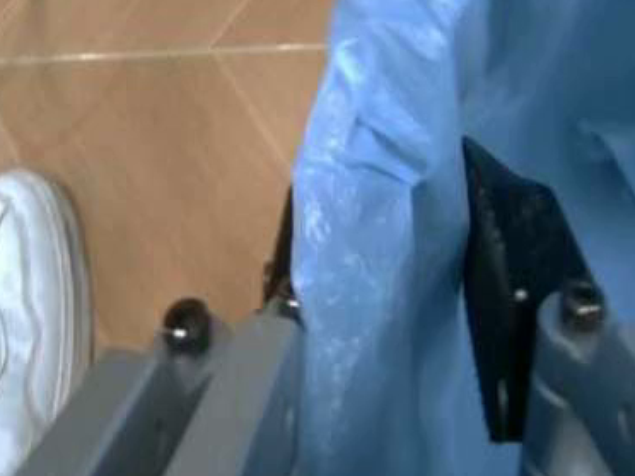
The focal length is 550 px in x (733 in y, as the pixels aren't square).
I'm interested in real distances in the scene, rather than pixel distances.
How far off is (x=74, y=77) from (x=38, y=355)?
14.3cm

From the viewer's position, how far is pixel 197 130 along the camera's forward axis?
353mm

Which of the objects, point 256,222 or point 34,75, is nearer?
point 256,222

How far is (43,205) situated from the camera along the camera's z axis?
0.347 metres

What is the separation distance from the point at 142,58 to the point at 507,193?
12.36 inches

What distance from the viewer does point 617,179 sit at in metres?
0.227

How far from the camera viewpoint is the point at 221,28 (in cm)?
35.6

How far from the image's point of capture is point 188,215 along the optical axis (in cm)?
34.8

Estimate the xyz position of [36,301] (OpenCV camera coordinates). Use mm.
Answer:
(-158, 26, 332)

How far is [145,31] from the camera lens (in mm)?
372

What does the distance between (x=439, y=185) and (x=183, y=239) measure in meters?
0.263

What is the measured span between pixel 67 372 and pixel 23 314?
0.113 ft

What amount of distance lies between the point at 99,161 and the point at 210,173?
0.080 m

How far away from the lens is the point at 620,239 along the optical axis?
0.746 feet

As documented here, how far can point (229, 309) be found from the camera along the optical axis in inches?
13.14

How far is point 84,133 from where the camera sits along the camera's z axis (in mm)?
377

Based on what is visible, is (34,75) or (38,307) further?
(34,75)

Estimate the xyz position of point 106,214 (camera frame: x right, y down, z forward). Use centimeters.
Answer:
(-13.2, -1.2, 36.5)

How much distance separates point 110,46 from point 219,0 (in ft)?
0.265

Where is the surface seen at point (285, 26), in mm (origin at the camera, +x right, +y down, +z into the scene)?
(-19, -100, 342)
